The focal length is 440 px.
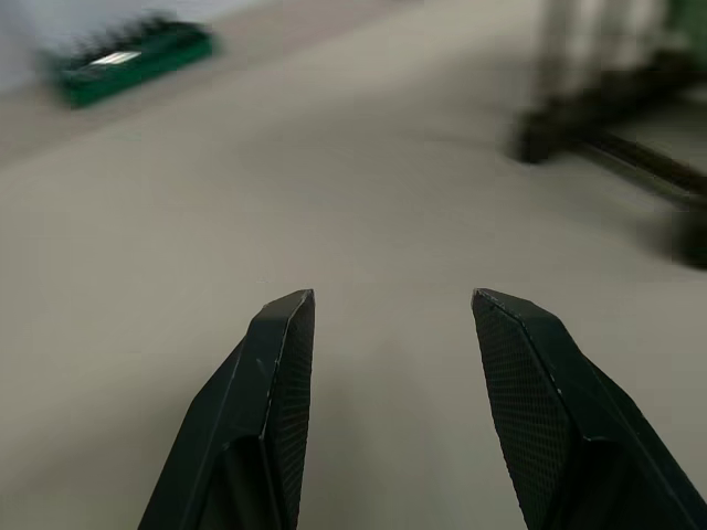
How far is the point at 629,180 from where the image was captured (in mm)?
211

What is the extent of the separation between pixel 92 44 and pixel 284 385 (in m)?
0.56

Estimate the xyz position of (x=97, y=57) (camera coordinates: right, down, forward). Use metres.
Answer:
(-0.253, -0.207, 0.425)

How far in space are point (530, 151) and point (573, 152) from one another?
0.03 meters

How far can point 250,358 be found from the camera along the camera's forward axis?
70mm

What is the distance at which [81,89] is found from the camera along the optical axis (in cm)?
40.3

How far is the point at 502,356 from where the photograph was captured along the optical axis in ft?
0.28

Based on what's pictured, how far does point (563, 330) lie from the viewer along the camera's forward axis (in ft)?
0.24

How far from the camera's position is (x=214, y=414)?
62mm

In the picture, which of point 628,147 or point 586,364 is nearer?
point 586,364

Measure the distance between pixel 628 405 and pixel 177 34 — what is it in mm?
498

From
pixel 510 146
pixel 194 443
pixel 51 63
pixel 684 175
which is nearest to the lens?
pixel 194 443

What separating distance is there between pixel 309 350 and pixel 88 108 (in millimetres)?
437

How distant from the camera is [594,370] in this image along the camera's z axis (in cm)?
6.7

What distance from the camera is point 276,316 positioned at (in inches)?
3.13

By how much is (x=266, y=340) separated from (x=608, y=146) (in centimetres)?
21.4

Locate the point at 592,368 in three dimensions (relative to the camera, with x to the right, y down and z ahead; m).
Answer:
(0.037, 0.016, 0.067)

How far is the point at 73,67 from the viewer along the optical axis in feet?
1.37

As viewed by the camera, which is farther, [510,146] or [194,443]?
[510,146]

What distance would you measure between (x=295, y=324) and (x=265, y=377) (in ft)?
0.06

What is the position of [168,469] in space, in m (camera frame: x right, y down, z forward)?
(-0.025, 0.027, 0.058)

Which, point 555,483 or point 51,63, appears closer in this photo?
point 555,483

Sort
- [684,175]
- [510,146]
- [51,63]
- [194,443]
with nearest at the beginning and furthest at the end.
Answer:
[194,443]
[684,175]
[510,146]
[51,63]
